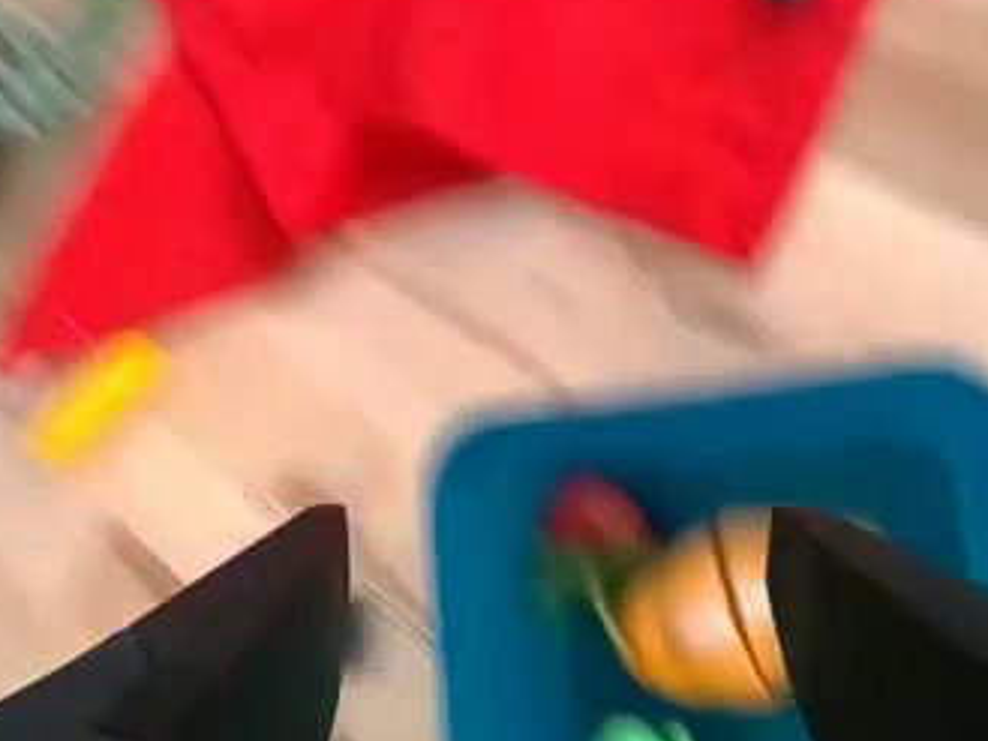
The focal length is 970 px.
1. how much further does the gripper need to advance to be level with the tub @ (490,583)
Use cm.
~11.4 centimeters
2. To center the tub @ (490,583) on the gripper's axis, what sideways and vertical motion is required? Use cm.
0.8 centimeters left; 7.9 centimeters down
